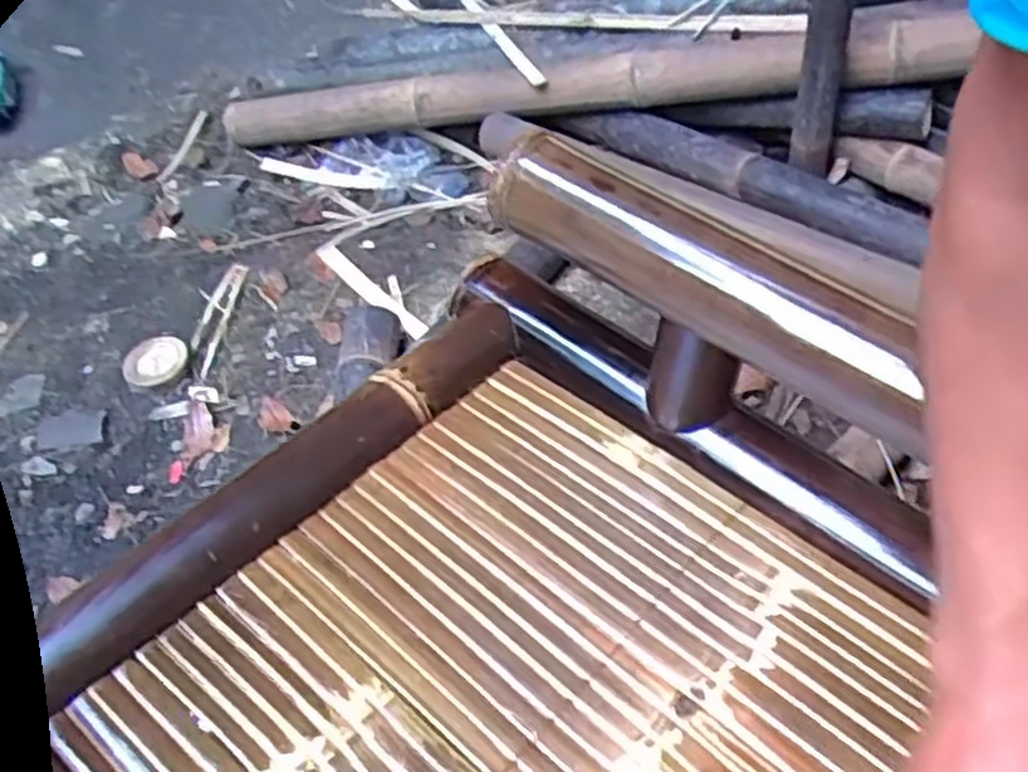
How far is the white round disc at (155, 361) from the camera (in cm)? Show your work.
Edge pixels: (122, 361), (188, 361)
Real span ≈ 9.0 cm
Apparent span = 188 − 122 = 66 px
Focal length ≈ 920 px
Depth = focal length × real span ÷ apparent span = 920 × 9.0 ÷ 66 = 125.5 cm
